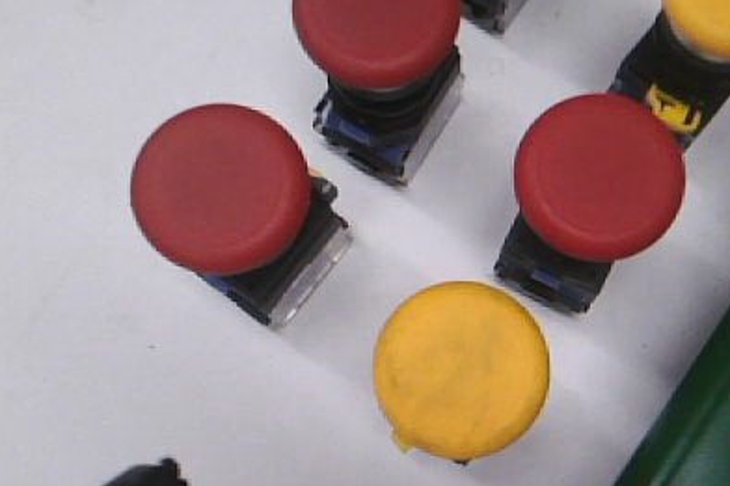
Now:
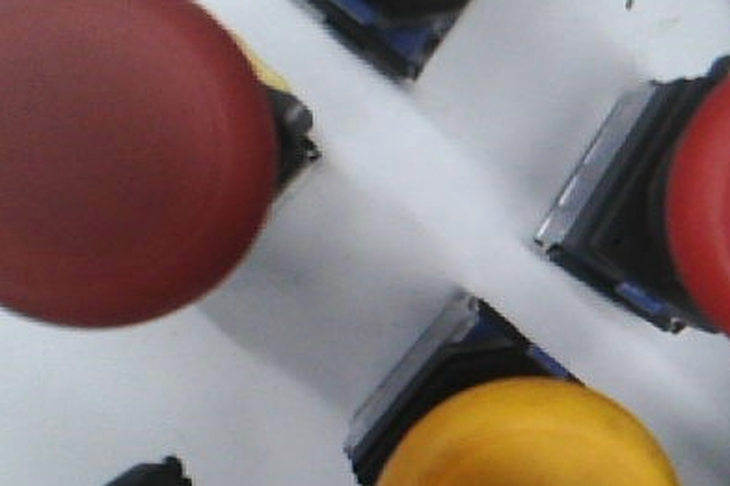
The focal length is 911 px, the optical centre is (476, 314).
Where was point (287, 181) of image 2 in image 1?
[327, 233]
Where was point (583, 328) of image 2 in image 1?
hidden
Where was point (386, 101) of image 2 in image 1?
[392, 200]
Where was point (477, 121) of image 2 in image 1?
[449, 205]
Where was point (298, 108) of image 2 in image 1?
[329, 186]
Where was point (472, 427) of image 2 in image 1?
[420, 304]
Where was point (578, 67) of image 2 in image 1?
[509, 165]
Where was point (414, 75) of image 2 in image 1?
[405, 180]
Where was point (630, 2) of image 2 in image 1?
hidden
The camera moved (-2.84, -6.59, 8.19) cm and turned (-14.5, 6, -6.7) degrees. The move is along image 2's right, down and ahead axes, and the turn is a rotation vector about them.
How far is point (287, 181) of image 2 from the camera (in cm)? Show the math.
Match in image 1: (327, 233)
Lens distortion: small
With the camera's turn undone = (327, 233) rotated by (14.5, -6, 6.7) degrees = (240, -39)
Parallax in y = -39 - 181 = -220 px
Pixels from centre = -39 - 314 = -353 px
Depth = (focal length * move down - pixels from centre * move ahead) / parallax = (911 * (-6.59) - (-353) * 8.19) / (-220) = (-6003.49 - (-2891.07)) / (-220) = -3112.42 / (-220) = 14.1 cm
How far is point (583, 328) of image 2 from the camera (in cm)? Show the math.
Match in image 1: hidden, so can't triangulate
Depth by eye ≈ 18.1 cm
